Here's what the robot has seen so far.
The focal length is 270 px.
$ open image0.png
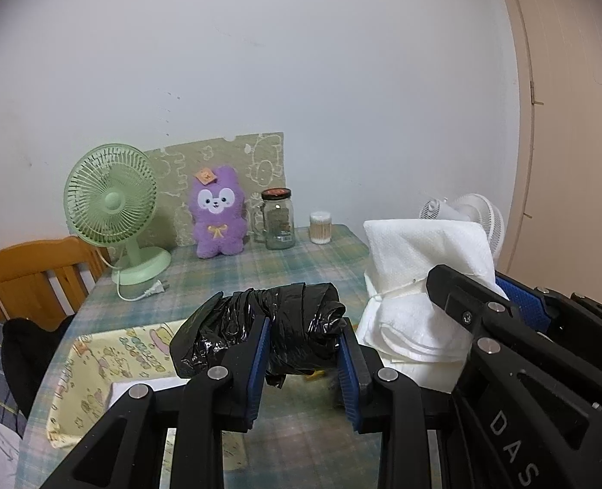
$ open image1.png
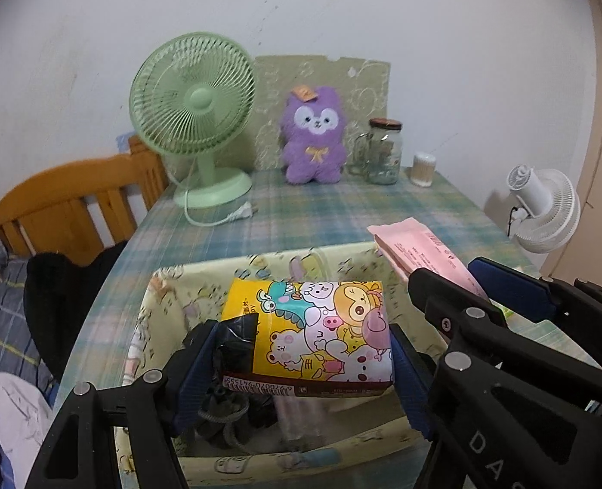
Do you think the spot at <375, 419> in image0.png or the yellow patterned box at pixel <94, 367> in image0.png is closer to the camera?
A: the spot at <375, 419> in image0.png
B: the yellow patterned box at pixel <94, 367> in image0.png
A
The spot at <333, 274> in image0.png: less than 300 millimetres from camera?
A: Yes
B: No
B
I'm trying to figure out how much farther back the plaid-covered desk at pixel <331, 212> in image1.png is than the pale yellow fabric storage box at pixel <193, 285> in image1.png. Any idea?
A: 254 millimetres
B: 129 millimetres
A
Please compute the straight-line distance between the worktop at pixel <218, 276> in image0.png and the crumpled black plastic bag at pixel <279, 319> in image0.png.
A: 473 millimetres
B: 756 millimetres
A
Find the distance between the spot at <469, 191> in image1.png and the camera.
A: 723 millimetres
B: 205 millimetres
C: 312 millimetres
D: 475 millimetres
A
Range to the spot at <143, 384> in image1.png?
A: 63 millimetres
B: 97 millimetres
A
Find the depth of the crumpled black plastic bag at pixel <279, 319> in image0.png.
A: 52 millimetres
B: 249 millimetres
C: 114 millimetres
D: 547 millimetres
C
